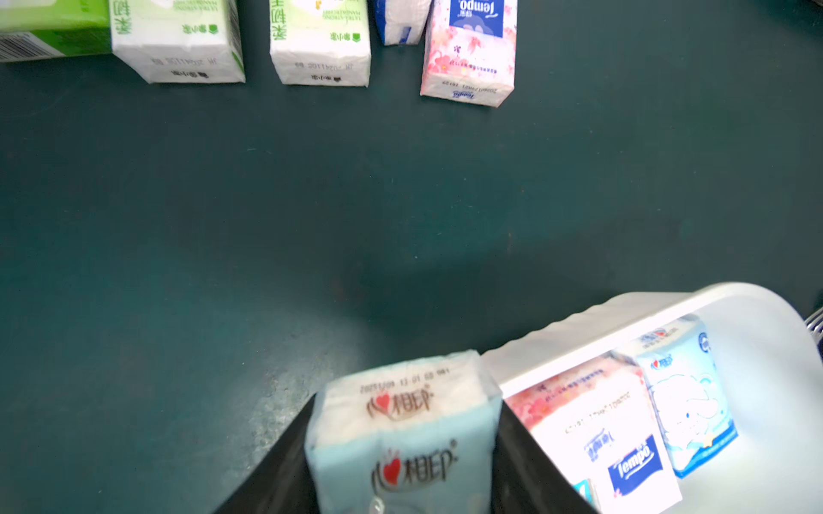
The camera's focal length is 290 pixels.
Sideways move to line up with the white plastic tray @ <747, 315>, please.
Right: 176 mm
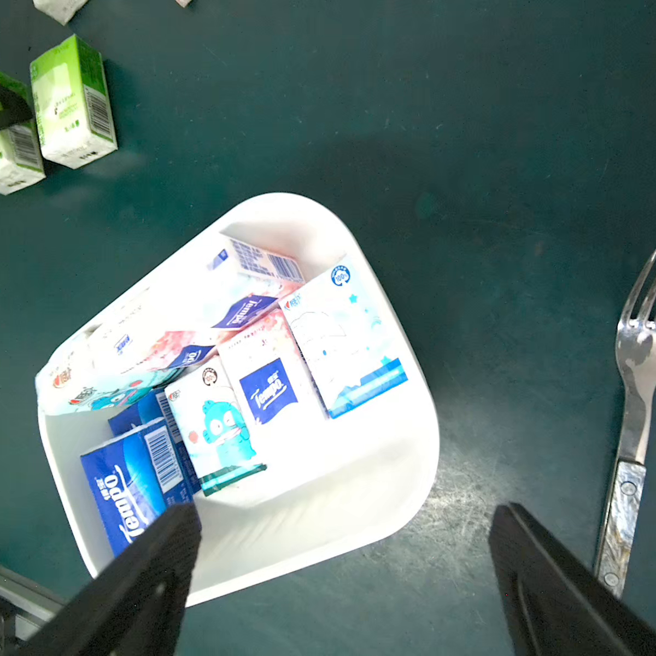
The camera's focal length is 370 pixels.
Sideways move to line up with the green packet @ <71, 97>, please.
Left: 202 mm
